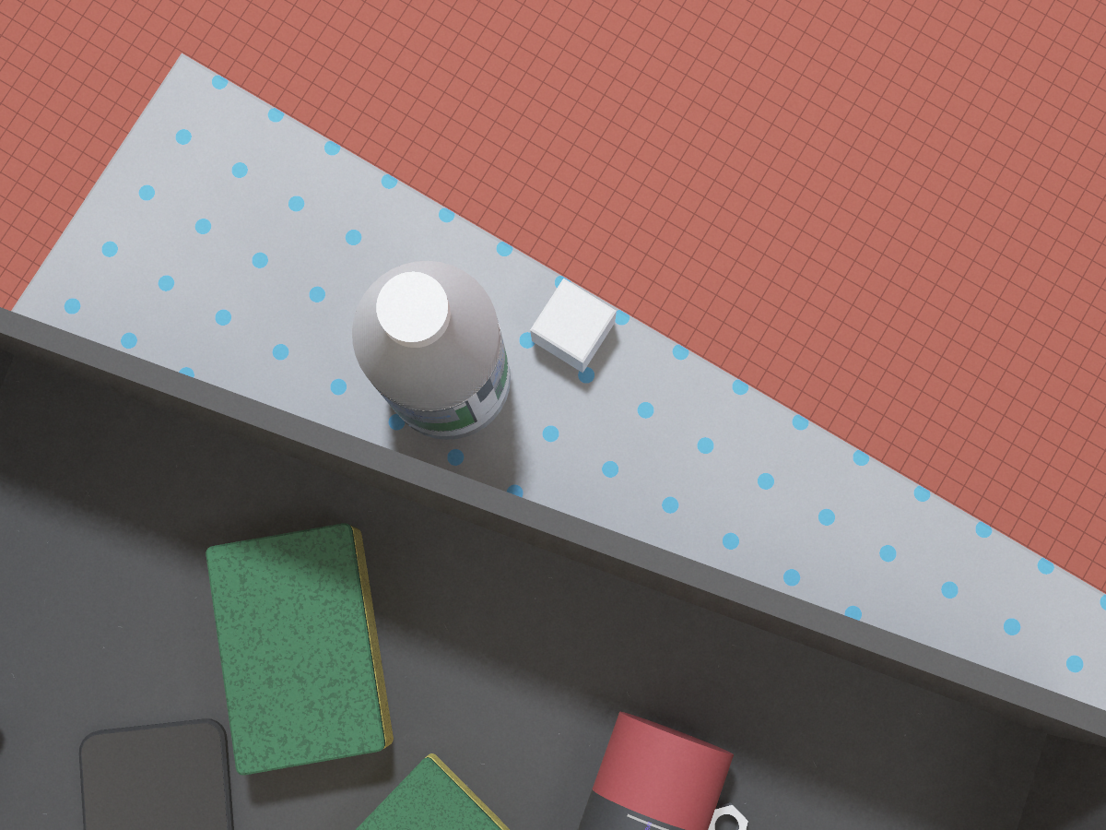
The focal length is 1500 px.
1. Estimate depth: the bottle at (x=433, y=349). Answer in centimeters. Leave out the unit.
64.7
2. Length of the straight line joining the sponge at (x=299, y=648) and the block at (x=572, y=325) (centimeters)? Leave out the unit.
21.4
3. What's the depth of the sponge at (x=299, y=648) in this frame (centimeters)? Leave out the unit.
74.4
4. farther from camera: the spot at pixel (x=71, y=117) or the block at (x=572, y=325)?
spot at pixel (x=71, y=117)
